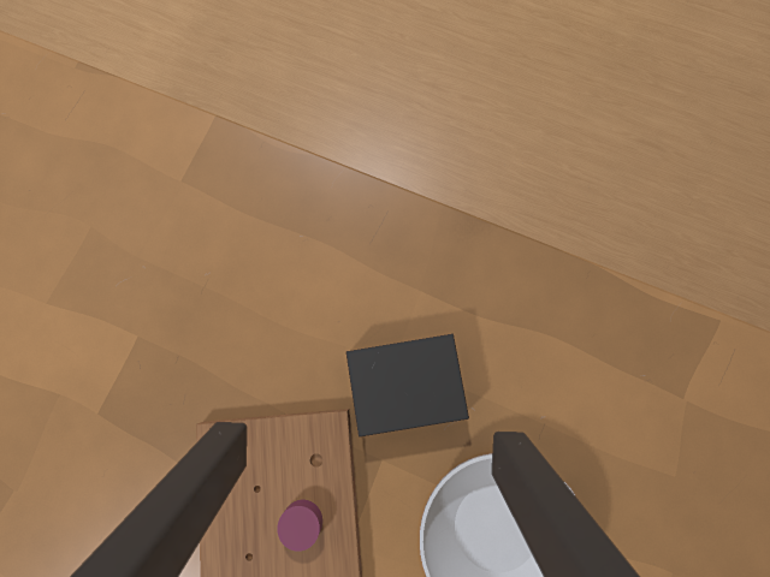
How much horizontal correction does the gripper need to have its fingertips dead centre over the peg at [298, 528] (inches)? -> 3
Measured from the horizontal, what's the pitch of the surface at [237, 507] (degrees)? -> 0
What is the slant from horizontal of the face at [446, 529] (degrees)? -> 30
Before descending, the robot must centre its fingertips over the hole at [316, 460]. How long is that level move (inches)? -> 2
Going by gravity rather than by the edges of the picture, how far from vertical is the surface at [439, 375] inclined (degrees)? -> 90
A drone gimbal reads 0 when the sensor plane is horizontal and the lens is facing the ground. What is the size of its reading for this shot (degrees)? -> 8
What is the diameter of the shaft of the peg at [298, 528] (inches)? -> 1
